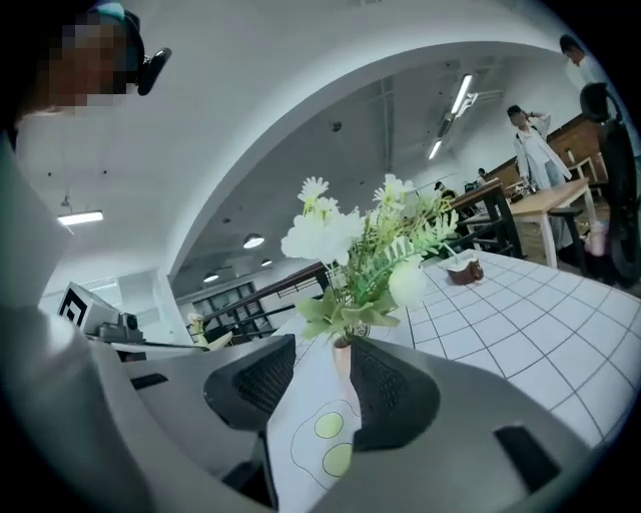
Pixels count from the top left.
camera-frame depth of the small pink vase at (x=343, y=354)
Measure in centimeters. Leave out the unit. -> 16
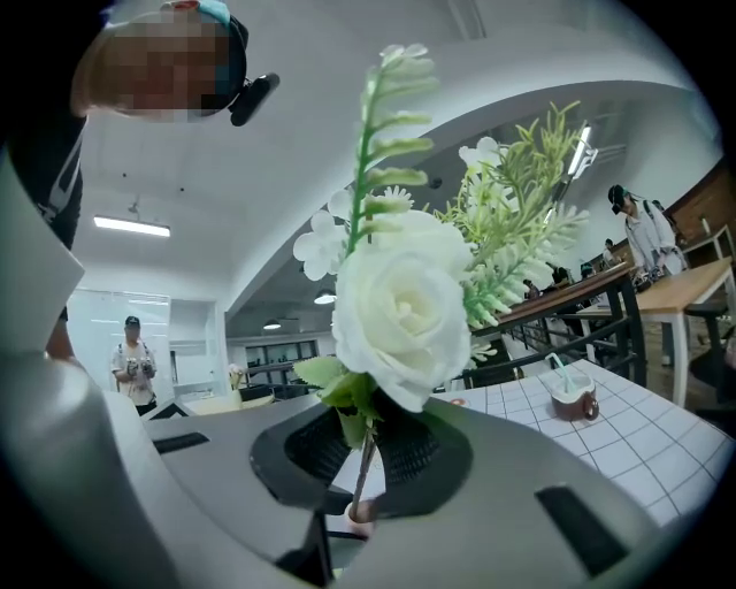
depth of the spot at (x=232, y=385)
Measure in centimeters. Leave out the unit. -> 90
